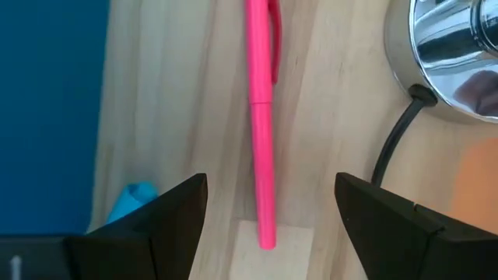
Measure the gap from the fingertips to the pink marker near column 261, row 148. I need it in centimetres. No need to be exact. 2 cm.
